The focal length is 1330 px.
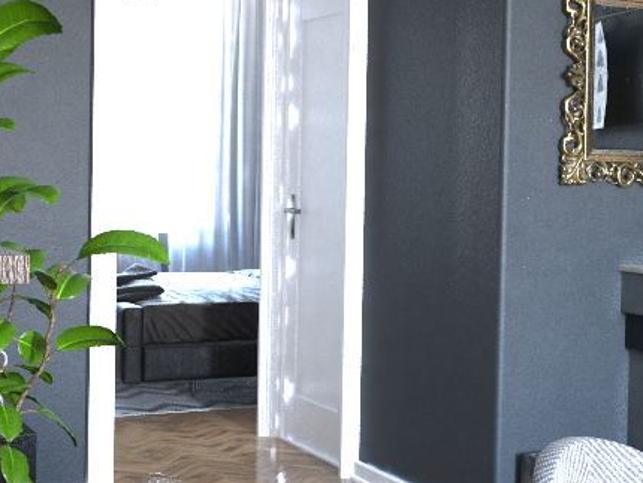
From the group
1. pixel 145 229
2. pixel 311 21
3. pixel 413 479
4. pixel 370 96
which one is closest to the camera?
pixel 413 479

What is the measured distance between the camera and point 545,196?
181 inches

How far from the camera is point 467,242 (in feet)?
15.6

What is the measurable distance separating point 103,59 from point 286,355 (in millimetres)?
1913

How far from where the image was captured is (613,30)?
15.3 feet

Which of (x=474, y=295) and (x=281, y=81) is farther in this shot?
(x=281, y=81)

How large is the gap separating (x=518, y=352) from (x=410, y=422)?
2.42 ft

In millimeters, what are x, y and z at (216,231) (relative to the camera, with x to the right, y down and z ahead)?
(-793, -81, 10141)

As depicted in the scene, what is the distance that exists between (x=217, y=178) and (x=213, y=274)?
5.50ft

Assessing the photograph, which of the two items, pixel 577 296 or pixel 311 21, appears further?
pixel 311 21

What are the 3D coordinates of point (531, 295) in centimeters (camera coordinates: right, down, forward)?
(74, 19, 461)

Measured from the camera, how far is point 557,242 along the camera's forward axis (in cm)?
464

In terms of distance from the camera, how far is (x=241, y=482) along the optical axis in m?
5.53

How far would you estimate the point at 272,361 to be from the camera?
253 inches

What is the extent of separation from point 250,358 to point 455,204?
2.70m

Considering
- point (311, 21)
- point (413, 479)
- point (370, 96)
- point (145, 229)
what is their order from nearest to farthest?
point (413, 479), point (370, 96), point (311, 21), point (145, 229)

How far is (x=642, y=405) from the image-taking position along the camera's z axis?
15.5ft

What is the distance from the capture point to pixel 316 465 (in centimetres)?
584

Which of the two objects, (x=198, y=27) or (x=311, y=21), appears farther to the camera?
(x=198, y=27)

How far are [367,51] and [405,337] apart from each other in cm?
121

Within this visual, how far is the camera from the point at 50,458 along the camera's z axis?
5.12 m

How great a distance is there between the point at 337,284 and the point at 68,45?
1603mm

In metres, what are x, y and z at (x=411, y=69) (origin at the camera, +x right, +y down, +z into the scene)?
(0.35, -0.67, 5.14)
